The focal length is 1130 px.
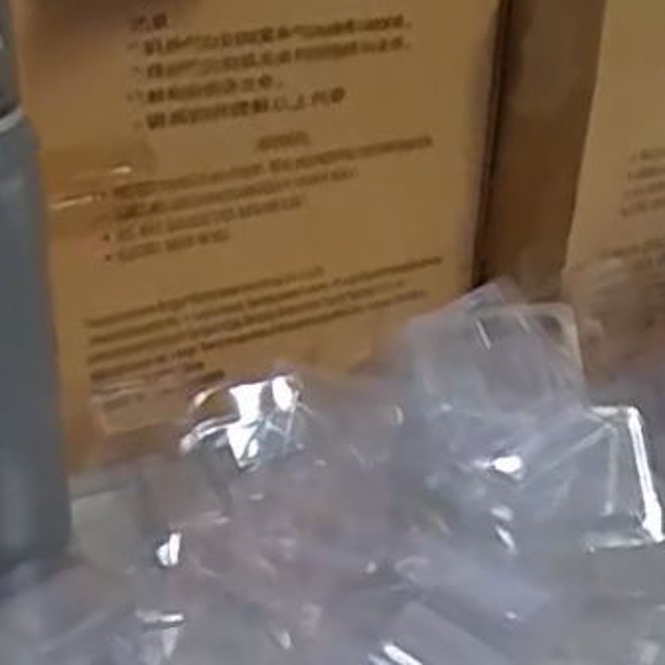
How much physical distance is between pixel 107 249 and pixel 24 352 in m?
0.07

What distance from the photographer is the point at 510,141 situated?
2.232 feet

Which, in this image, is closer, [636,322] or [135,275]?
[135,275]

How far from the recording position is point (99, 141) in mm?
557

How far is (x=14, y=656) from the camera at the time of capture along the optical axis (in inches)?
19.69

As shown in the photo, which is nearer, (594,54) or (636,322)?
(594,54)

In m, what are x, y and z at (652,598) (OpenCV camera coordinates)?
(0.151, 0.126, 0.525)

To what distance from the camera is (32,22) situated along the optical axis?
514 millimetres

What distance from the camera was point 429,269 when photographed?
70.3 cm

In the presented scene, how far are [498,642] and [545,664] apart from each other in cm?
2.4

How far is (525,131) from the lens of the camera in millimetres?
670

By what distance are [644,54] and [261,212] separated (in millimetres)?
230

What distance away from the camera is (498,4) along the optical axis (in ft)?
2.11

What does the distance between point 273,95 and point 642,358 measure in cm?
30.3

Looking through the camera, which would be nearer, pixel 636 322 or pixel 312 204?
pixel 312 204

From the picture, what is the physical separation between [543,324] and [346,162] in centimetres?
14.3

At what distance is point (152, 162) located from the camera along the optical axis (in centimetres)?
57.9

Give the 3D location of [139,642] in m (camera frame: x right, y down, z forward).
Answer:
(-0.083, 0.133, 0.479)

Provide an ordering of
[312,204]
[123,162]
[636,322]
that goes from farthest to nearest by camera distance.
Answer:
1. [636,322]
2. [312,204]
3. [123,162]

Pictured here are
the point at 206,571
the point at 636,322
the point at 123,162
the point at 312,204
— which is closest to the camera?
the point at 206,571

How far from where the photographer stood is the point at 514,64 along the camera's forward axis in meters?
0.67

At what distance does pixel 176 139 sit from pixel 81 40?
7.1 centimetres

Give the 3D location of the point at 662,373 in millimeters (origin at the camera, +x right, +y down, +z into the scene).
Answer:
(203, 26, 690)
